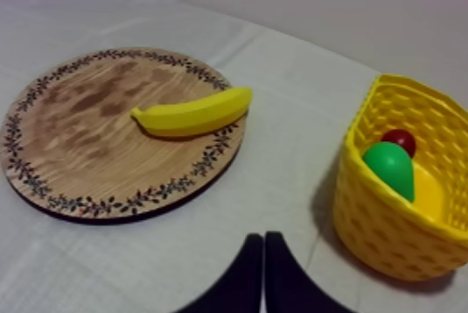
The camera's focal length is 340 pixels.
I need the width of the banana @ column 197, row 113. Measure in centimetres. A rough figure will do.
Close to 4 centimetres.
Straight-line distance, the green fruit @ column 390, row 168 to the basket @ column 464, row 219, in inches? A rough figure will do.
I get 4 inches.
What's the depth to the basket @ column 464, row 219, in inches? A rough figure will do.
Looks like 13 inches.
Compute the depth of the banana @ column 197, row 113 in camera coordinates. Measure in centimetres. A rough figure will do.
Close to 34 centimetres.
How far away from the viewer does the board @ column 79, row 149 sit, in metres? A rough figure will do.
The depth is 0.32 metres.
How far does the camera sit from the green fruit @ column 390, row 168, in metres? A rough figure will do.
About 0.34 metres from the camera.
